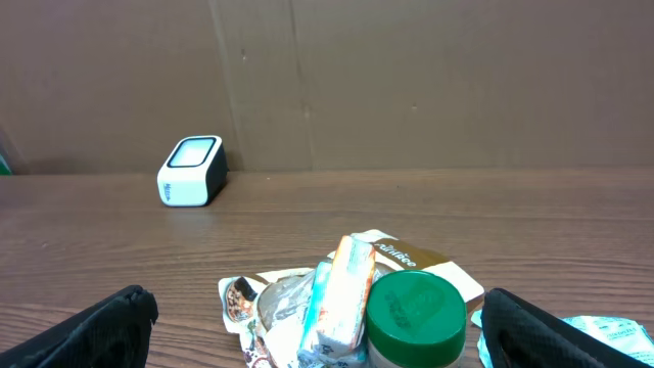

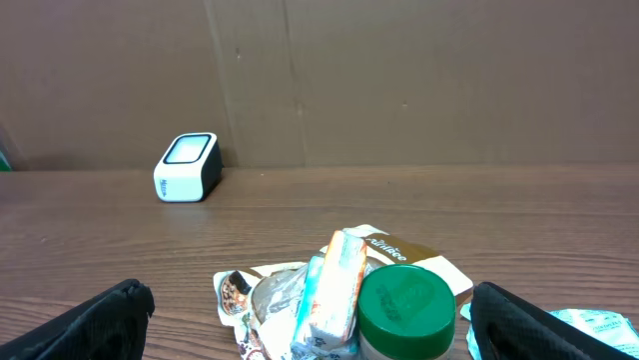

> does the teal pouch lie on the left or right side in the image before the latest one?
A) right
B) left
A
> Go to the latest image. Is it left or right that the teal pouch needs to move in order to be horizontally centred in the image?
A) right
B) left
B
